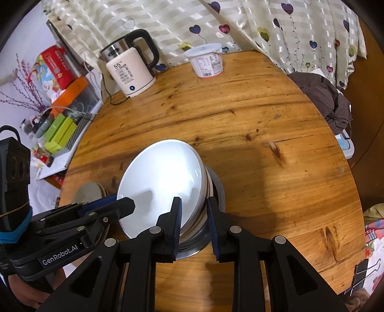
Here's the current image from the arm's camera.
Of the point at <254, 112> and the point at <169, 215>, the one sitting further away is the point at <254, 112>.
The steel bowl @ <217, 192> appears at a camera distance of 0.157 m.
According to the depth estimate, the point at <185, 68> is 0.497 m from the camera.
